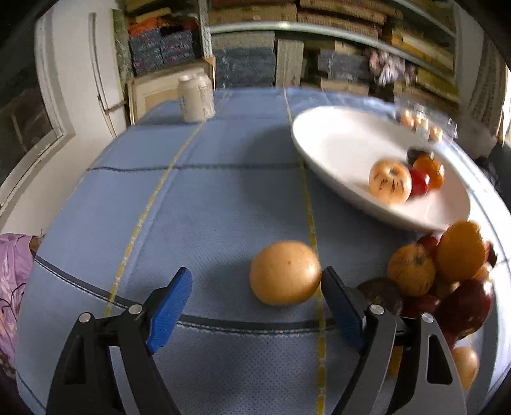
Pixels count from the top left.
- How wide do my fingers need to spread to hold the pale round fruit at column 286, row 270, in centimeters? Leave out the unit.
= 4.2
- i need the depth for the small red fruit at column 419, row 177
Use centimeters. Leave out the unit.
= 15.2
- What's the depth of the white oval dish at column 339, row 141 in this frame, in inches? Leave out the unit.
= 9.6
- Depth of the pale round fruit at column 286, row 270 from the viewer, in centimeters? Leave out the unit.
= 10.4
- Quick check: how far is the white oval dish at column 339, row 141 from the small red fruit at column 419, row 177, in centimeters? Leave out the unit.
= 12.5
